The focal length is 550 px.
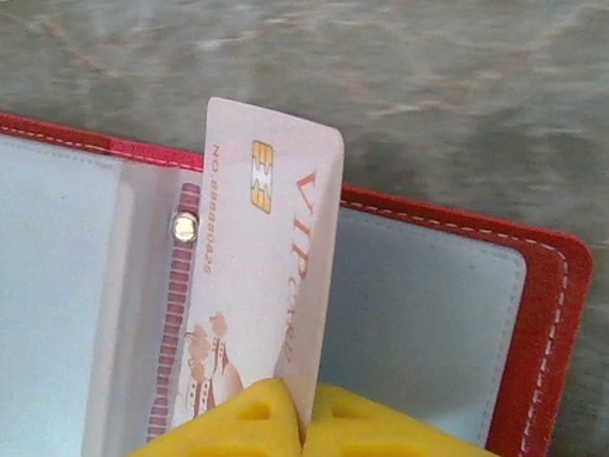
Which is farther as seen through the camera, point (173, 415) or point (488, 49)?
point (173, 415)

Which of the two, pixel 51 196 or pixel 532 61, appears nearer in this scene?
pixel 532 61

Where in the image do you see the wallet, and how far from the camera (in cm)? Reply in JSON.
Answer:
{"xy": [550, 293], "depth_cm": 9.5}

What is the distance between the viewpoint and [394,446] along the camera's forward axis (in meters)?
0.072

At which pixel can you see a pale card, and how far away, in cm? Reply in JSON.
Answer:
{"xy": [262, 279], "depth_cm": 9.1}

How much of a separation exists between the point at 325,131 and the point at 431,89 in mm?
34

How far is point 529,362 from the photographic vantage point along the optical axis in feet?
0.317

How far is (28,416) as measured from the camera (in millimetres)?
128

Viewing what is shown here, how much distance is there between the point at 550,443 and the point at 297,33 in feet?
0.301

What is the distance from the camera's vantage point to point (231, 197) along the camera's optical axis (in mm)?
99

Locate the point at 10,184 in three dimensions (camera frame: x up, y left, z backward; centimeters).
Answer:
(1.0, 6.7, -12.4)

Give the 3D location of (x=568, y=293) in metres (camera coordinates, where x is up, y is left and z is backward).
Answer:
(-0.011, -0.045, -0.095)

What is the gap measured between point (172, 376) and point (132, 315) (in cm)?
1.7

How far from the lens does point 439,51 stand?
10.0cm

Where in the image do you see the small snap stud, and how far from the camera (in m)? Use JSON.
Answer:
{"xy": [183, 227], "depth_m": 0.115}

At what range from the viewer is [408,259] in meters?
0.101

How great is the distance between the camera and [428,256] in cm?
9.9

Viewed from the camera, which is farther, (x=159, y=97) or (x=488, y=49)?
(x=159, y=97)

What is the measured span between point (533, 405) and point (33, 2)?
5.61 inches

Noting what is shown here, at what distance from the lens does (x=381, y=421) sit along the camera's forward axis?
0.077m
